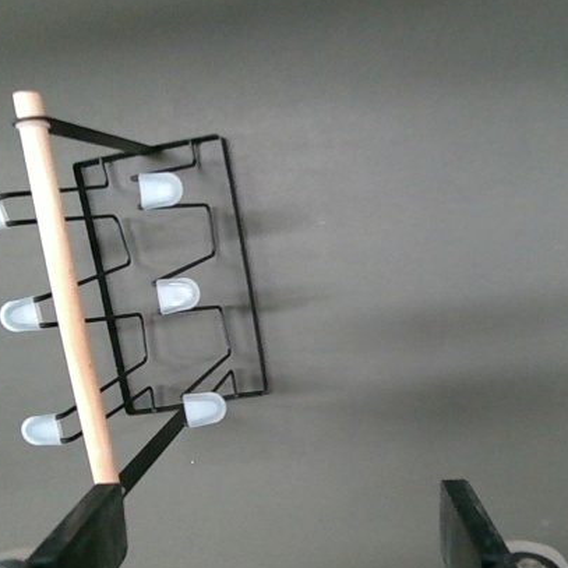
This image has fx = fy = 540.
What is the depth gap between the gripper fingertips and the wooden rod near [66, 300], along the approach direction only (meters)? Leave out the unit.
0.144
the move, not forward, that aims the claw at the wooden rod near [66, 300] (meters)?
0.132 left and 0.057 up
